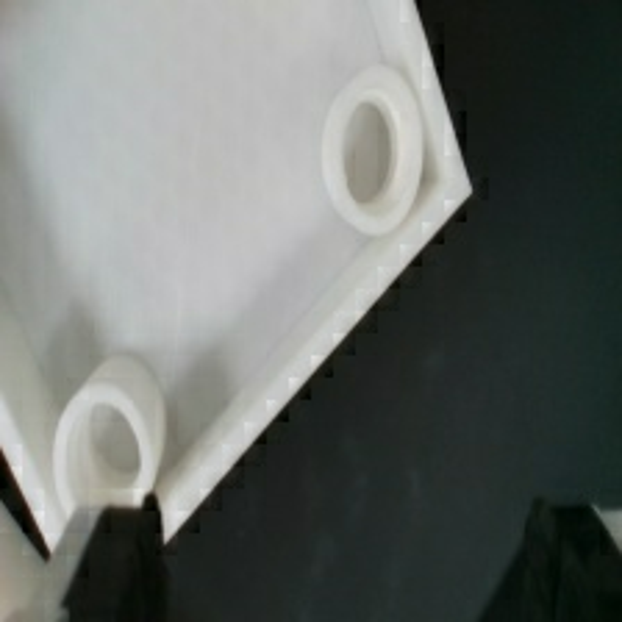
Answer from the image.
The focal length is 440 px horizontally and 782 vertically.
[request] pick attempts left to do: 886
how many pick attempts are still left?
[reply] 886 pick attempts
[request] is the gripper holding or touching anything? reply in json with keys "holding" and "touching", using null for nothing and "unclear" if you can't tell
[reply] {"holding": null, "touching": "unclear"}
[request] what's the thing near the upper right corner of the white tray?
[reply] a white ring
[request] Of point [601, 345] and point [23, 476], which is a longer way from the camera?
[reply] point [601, 345]
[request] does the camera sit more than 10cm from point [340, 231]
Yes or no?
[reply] yes
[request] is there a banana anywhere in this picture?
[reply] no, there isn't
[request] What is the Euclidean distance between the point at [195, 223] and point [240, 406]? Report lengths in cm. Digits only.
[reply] 4.5
